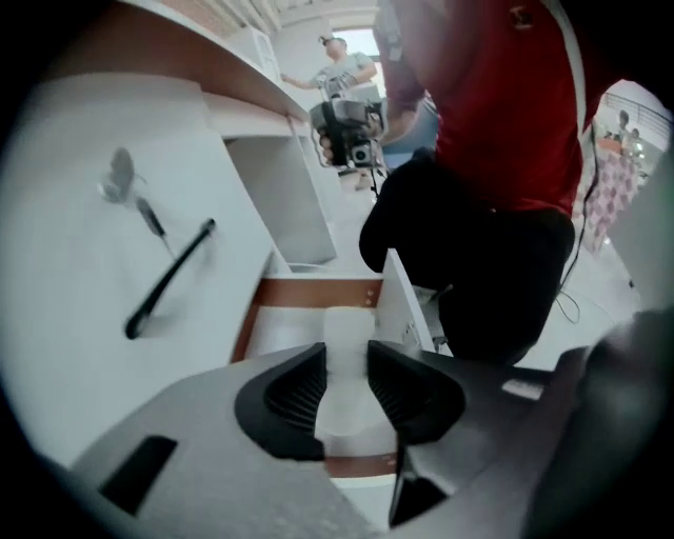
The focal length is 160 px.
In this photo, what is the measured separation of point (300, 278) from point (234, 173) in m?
0.211

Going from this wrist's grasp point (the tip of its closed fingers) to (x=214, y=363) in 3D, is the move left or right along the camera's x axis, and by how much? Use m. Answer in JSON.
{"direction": "left", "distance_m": 0.131}

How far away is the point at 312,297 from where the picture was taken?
1.134ft

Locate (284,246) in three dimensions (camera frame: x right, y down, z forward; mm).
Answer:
(-337, -126, 917)

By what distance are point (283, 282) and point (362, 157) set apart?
0.276 metres

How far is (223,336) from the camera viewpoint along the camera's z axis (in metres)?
0.138

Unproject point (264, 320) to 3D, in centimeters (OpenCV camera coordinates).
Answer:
(-18.7, 12.9, 35.8)

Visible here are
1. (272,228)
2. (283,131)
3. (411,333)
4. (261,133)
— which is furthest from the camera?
(272,228)

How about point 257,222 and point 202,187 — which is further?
point 257,222

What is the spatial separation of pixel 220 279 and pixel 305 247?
796 mm

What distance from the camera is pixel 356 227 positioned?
124.3 centimetres

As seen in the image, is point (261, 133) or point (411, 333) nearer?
point (411, 333)

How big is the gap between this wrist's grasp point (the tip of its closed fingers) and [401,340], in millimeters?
129

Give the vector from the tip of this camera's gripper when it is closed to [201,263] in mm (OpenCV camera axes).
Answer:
(-144, -57, 16)

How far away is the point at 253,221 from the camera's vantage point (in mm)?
221

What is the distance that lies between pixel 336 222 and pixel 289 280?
3.622 feet

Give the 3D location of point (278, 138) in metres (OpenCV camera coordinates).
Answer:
(-0.258, -0.534, 0.524)

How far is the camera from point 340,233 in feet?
3.954

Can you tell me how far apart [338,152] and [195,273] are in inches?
10.20

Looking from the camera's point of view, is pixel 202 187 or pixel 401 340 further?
pixel 401 340

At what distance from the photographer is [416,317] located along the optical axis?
169mm

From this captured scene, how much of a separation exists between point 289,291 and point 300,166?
0.578m

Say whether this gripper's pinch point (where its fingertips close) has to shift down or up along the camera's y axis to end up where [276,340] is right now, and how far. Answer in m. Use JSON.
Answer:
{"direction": "down", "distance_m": 0.109}

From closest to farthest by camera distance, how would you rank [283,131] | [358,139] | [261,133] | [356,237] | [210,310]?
1. [210,310]
2. [358,139]
3. [261,133]
4. [283,131]
5. [356,237]

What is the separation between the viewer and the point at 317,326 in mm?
347

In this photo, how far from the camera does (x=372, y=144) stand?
0.222 m

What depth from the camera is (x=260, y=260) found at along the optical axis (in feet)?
0.753
